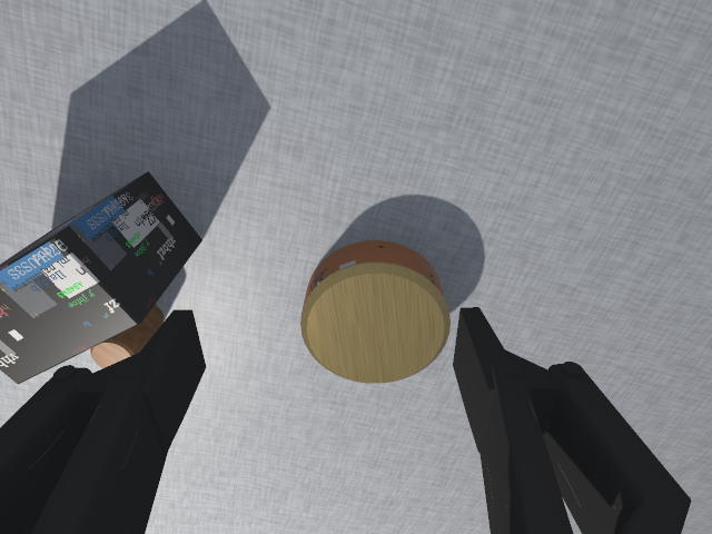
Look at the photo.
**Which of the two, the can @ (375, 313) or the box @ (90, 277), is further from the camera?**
can

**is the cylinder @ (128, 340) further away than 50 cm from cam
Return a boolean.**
false

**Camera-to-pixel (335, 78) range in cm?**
21.2

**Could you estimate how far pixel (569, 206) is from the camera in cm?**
24.2

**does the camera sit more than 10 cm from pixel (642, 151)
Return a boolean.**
true

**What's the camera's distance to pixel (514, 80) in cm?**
21.1

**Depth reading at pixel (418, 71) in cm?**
21.0

